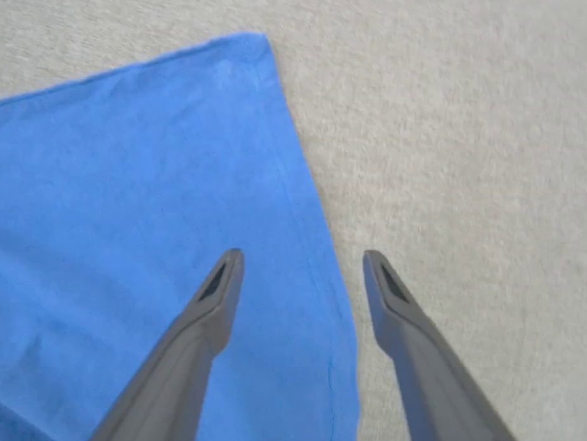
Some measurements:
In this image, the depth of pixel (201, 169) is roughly 0.193 m.
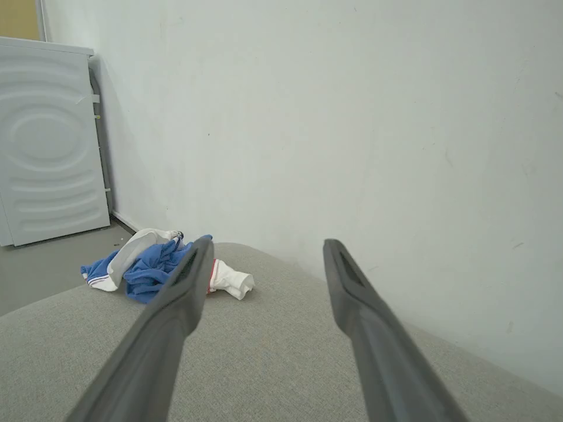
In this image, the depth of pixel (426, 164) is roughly 0.480 m.
